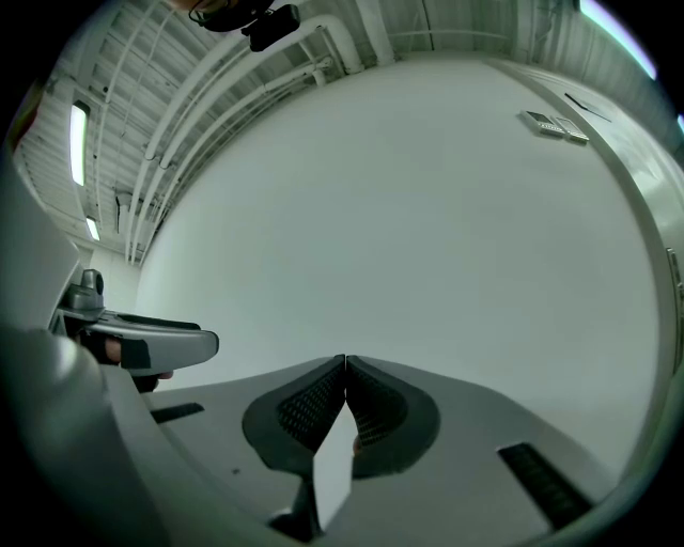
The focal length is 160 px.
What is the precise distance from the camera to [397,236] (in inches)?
8.09

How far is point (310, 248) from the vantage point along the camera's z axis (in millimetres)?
255

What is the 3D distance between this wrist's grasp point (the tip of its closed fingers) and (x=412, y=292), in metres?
0.119

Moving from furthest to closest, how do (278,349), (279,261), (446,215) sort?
(279,261) > (278,349) > (446,215)

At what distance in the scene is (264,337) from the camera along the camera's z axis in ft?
0.805

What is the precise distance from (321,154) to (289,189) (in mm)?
115

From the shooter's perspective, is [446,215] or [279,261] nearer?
[446,215]

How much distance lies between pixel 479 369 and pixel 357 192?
0.975 ft

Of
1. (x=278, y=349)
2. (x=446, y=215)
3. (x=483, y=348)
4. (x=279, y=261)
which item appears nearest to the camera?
(x=483, y=348)

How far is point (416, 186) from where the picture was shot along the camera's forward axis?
0.705ft

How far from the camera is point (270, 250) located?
0.293 m

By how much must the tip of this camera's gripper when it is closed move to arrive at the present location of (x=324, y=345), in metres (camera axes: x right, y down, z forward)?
(-0.018, 0.044, 0.097)

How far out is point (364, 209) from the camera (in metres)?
0.236

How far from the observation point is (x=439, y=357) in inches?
5.94

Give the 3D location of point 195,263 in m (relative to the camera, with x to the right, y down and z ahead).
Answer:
(-0.538, -0.034, 0.466)

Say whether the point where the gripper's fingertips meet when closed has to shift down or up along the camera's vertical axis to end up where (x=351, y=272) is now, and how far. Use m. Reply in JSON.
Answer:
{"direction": "up", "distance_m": 0.053}

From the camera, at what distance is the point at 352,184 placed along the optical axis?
26.1cm

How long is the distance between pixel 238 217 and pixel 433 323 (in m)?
0.500

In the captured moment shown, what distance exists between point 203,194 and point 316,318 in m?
1.012

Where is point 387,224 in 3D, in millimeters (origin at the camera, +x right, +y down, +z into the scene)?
(62, -67, 215)

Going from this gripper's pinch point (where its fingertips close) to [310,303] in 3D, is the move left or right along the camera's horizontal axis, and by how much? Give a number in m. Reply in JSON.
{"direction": "left", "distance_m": 0.040}

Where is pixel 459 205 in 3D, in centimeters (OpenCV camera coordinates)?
(15.9, -9.2, 18.4)

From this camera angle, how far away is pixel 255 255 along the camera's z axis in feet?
1.010

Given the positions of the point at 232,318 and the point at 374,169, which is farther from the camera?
the point at 232,318

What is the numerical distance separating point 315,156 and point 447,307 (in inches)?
15.89

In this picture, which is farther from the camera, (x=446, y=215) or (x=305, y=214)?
(x=305, y=214)

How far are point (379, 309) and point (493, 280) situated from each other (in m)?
0.142
